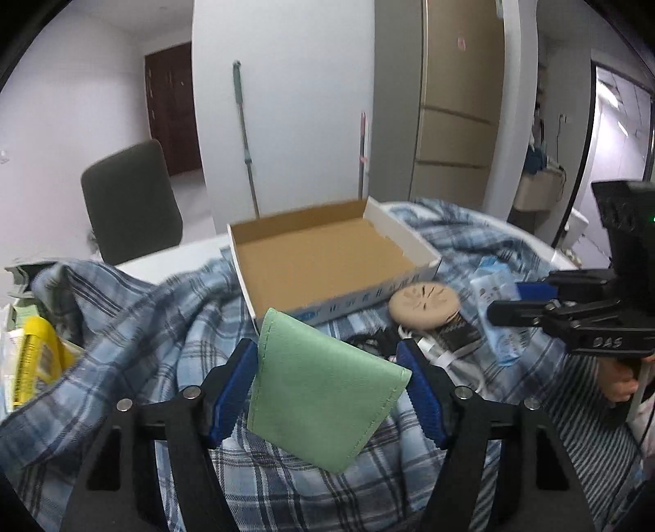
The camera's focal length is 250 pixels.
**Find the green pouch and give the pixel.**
(x=324, y=389)

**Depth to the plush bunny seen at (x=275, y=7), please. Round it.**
can't see any plush bunny

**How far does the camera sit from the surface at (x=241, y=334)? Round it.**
about 26 centimeters

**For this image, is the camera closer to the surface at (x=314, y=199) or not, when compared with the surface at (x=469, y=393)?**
no

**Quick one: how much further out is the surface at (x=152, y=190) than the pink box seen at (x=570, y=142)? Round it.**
pink box not visible

